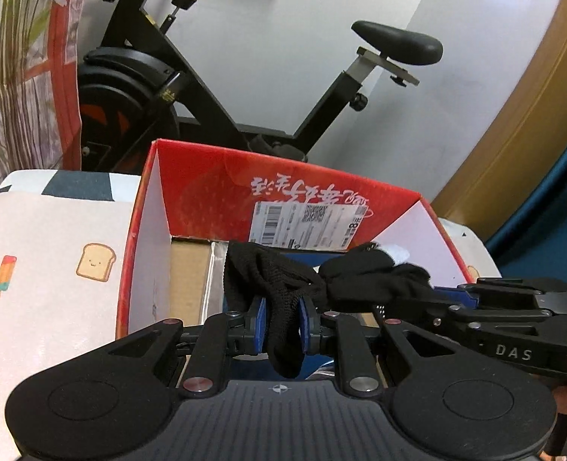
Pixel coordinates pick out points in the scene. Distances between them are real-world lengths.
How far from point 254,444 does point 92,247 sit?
0.293 m

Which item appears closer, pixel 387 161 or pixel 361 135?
pixel 387 161

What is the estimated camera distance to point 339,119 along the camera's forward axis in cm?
104.8

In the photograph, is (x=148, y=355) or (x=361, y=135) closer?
(x=148, y=355)

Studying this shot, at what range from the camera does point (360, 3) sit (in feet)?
2.268

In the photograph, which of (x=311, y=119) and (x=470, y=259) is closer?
(x=470, y=259)

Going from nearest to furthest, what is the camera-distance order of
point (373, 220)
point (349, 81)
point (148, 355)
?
point (148, 355) < point (373, 220) < point (349, 81)

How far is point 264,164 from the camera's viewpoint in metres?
0.245

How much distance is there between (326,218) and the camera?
0.309 m

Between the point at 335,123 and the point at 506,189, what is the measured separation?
695 mm

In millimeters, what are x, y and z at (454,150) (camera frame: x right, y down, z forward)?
(438, -206, 607)

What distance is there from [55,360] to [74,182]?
0.240 m

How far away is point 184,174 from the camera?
233 millimetres

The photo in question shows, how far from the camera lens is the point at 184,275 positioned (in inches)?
10.70

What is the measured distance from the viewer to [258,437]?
4.3 cm

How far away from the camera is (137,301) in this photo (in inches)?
5.34

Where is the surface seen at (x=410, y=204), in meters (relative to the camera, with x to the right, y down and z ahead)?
(0.158, -0.033, 0.326)

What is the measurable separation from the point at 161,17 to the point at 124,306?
0.921m

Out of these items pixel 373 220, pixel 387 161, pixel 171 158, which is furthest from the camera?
pixel 387 161

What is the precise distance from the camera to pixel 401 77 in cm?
65.1

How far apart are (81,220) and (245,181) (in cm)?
20.3

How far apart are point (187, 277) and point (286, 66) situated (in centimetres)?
84.1

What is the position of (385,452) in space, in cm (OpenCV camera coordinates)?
(1.9, 4.1, 3.7)
